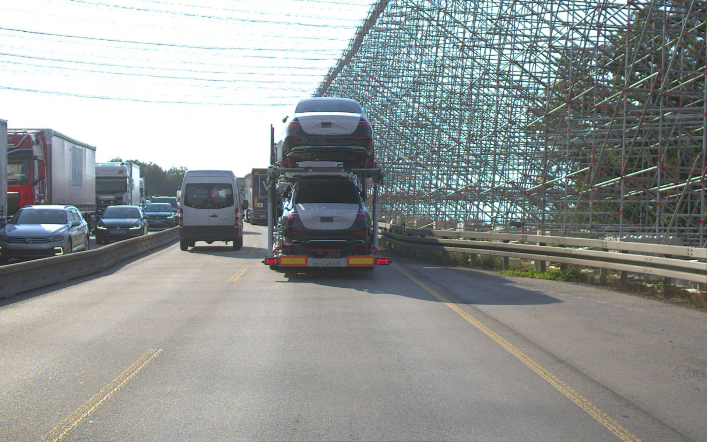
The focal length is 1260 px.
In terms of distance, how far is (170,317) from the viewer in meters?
17.0

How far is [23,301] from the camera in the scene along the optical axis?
19.8 metres

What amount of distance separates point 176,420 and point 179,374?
89.2 inches

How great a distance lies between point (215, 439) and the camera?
828 cm

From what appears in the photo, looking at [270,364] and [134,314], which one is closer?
[270,364]

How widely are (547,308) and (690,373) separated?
715 centimetres

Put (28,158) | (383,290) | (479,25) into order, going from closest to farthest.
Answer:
(383,290) → (28,158) → (479,25)

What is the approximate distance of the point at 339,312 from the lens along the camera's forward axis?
18.0 meters

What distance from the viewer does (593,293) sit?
2212 centimetres

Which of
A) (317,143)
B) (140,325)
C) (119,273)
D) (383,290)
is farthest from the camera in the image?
(119,273)

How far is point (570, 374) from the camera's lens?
37.7ft

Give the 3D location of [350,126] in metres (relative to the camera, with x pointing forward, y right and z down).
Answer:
(25.09, -0.01, -1.77)

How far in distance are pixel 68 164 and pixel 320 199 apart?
20350 mm

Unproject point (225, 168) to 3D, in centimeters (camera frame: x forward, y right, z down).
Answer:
(4010, -399, -152)

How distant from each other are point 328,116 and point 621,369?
14063 millimetres

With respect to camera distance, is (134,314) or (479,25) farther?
(479,25)

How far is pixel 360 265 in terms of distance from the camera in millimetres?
25384

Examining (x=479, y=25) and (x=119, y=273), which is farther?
(x=479, y=25)

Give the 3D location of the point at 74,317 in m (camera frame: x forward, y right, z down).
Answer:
(16.88, -3.70, 1.34)

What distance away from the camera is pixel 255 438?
8.27 meters

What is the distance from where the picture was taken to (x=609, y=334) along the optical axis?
14967mm

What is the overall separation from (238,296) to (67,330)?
19.4 ft

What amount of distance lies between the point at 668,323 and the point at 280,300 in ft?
21.6
